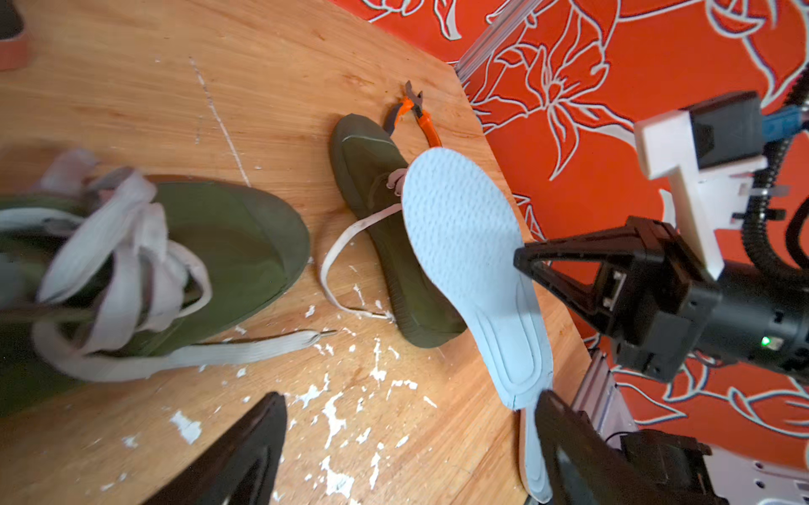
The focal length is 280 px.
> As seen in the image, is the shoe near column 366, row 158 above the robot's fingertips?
Yes.
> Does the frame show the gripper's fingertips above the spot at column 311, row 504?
Yes.
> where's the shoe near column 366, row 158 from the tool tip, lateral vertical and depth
To get to the shoe near column 366, row 158: 4.5 cm to the left, 2.9 cm up and 24.2 cm forward.
